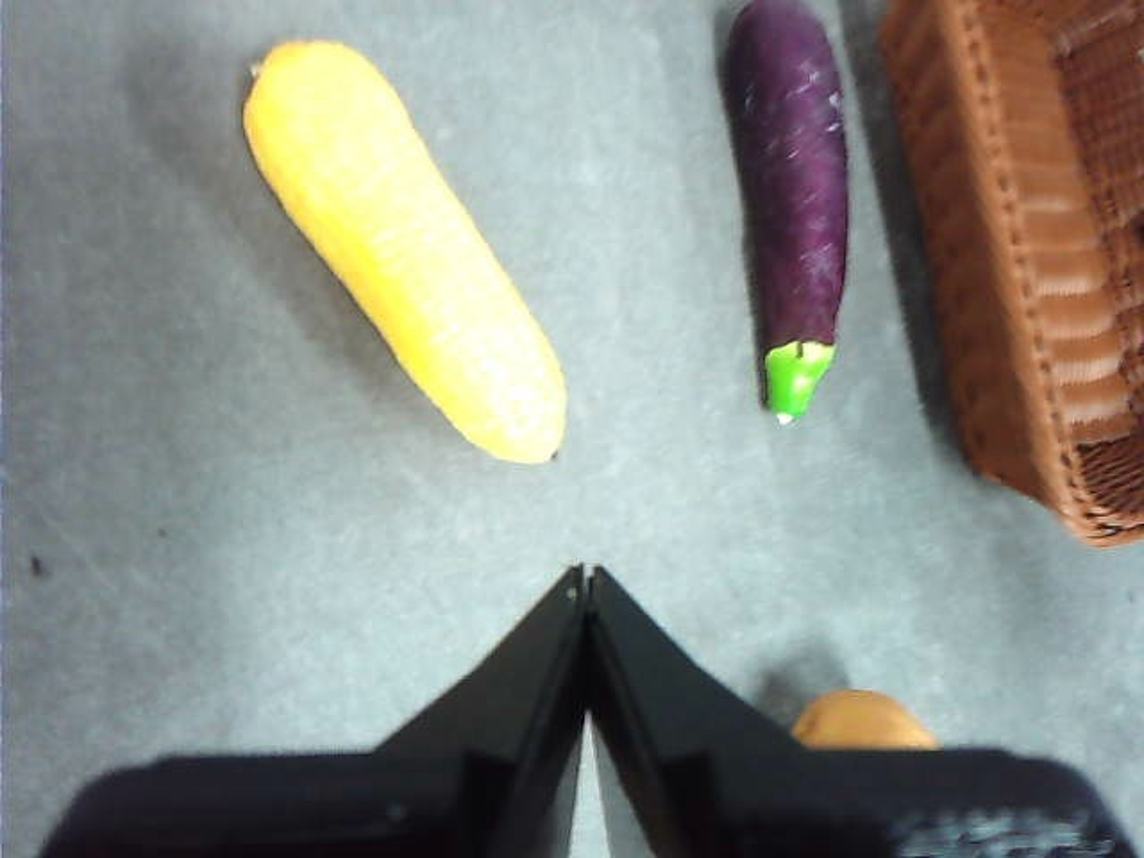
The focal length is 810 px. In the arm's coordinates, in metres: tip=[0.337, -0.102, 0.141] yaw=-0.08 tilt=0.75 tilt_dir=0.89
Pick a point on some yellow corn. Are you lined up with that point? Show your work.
Yellow corn: pixel (403, 251)
Where the gripper would land if lowered vertically: (387, 612)
Gap right in the image ≈ -0.010 m
Gap up in the image ≈ 0.098 m
Image right, in the arm's axes = (cos(yaw), sin(yaw)) = (cos(-0.08), sin(-0.08)) = (0.997, -0.080)
Image up, in the arm's axes = (-sin(yaw), cos(yaw)) = (0.080, 0.997)
Move = gap right × image right + gap up × image up = -0.010 × (0.997, -0.080) + 0.098 × (0.080, 0.997) = (-0.002, 0.099) m
New position = tip + move = (0.337, -0.102) + (-0.002, 0.099) = (0.335, -0.003) m
Length of the move = √((-0.002)² + 0.099²) = 0.099 m
Lined up (within 0.02 m)? 0.099 ≥ 0.02, so no
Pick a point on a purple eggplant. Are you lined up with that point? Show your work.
Purple eggplant: pixel (787, 179)
Where the gripper would land if lowered vertically: (387, 612)
Gap right in the image ≈ 0.139 m
Gap up in the image ≈ 0.163 m
Image right, in the arm's axes = (cos(yaw), sin(yaw)) = (cos(-0.08), sin(-0.08)) = (0.997, -0.080)
Image up, in the arm's axes = (-sin(yaw), cos(yaw)) = (0.080, 0.997)
Move = gap right × image right + gap up × image up = 0.139 × (0.997, -0.080) + 0.163 × (0.080, 0.997) = (0.152, 0.151) m
New position = tip + move = (0.337, -0.102) + (0.152, 0.151) = (0.489, 0.049) m
Length of the move = √(0.152² + 0.151²) = 0.214 m
Lined up (within 0.02 m)? 0.214 ≥ 0.02, so no
